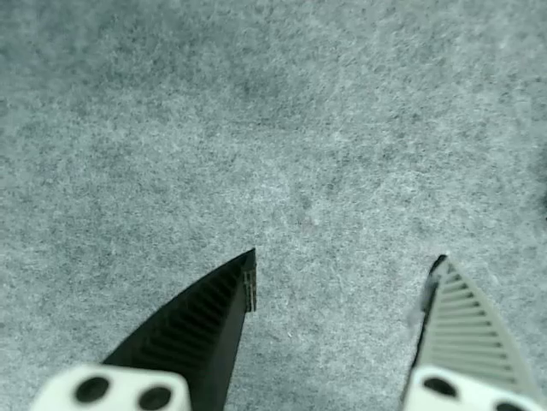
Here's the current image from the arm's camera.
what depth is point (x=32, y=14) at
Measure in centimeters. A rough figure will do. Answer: 16 cm
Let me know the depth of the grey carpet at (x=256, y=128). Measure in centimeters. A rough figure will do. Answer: 18 cm
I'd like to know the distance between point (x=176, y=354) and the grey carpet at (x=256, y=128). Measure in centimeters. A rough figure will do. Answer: 11 cm
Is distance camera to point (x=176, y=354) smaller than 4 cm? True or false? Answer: False
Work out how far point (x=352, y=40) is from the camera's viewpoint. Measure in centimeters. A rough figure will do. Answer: 16 cm
